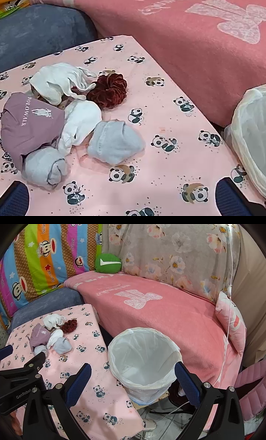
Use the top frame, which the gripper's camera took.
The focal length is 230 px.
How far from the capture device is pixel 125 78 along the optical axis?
0.443m

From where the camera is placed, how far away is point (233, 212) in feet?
0.300

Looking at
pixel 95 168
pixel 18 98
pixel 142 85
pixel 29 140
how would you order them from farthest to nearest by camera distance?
pixel 142 85 > pixel 18 98 > pixel 95 168 > pixel 29 140

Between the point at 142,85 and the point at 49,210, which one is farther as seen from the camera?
the point at 142,85

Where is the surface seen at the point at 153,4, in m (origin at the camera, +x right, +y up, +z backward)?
(0.061, 0.294, -0.602)

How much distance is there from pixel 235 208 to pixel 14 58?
0.727 metres

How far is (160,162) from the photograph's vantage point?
1.004ft

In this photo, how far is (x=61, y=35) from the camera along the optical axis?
0.749 metres

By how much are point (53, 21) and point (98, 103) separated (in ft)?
1.757

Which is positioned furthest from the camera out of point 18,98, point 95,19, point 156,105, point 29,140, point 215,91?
point 95,19

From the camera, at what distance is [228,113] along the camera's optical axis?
0.517m

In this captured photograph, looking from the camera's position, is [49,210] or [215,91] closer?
[49,210]

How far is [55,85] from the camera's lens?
14.31 inches

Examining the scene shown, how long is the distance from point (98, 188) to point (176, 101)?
0.194 metres

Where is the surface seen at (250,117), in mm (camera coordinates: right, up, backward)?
(208, -16, -369)

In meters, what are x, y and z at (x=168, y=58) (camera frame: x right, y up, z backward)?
(0.093, 0.129, -0.579)

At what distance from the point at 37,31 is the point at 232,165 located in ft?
2.363

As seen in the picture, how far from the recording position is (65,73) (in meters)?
0.375

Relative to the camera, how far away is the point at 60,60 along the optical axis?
0.517 metres

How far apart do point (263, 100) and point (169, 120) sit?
0.608ft

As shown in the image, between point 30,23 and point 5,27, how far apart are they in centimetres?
14.2

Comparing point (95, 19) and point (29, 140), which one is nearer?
point (29, 140)

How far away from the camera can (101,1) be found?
684 mm
